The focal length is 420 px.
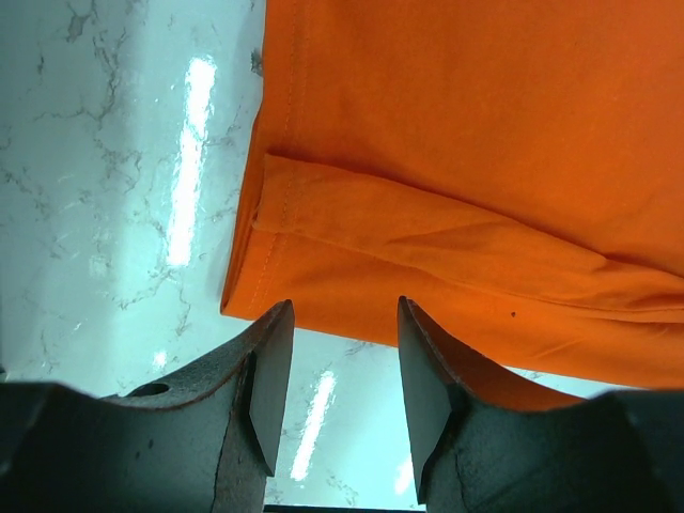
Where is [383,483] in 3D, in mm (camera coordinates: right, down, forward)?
(26, 167, 308)

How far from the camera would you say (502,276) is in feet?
0.749

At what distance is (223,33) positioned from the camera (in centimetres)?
17.2

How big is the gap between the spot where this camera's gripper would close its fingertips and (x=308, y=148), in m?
0.083

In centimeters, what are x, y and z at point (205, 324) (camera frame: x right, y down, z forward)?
(-7.8, 3.6, 22.9)

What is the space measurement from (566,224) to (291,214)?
153 millimetres

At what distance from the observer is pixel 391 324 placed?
9.47 inches

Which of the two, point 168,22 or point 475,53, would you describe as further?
point 475,53

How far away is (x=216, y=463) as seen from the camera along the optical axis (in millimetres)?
65

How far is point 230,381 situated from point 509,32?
0.192 meters

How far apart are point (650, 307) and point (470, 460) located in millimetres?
245

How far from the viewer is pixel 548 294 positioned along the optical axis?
9.27 inches

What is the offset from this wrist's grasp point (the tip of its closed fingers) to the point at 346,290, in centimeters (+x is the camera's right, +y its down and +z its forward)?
(0.1, -0.1, 7.9)

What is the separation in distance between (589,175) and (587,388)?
6.34 inches

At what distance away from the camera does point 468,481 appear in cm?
6.5

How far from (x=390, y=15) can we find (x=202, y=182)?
11.2 cm

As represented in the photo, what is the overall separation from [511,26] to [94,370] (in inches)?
10.84

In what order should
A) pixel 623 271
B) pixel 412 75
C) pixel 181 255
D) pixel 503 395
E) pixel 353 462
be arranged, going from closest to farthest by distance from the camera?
pixel 503 395, pixel 412 75, pixel 181 255, pixel 623 271, pixel 353 462

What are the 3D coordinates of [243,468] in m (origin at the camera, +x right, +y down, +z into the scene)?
(-0.020, 0.041, 0.081)

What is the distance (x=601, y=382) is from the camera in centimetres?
29.1

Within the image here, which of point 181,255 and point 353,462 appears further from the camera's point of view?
point 353,462

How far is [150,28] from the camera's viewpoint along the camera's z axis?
0.549 feet

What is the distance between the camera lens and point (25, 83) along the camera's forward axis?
16.9cm

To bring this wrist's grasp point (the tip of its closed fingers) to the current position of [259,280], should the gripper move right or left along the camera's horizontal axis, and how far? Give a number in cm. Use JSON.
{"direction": "left", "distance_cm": 4.4}

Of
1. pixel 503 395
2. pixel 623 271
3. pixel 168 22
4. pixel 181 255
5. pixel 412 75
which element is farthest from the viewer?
pixel 623 271

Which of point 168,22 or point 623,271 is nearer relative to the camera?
point 168,22

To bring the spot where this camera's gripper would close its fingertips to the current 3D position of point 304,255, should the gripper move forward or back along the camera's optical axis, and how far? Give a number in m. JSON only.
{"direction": "forward", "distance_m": 0.066}
